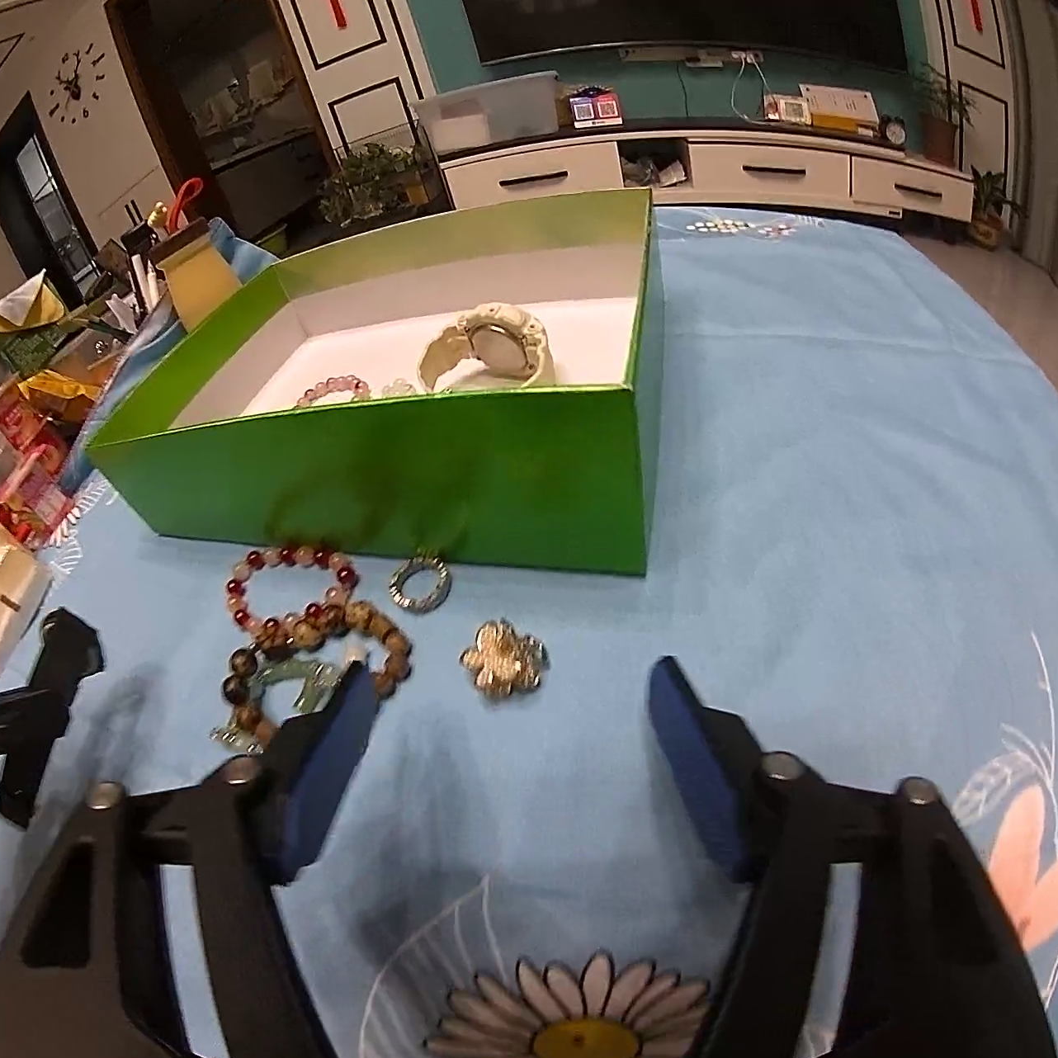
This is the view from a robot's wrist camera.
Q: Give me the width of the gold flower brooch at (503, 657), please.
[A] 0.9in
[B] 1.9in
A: A
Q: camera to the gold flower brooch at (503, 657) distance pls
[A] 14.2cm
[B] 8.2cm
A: A
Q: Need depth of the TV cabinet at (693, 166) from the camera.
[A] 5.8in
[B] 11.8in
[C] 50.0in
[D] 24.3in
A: C
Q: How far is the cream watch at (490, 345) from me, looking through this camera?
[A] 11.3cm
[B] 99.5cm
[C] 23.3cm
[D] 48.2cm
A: C
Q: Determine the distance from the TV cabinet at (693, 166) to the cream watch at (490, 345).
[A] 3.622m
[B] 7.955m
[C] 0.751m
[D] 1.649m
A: D
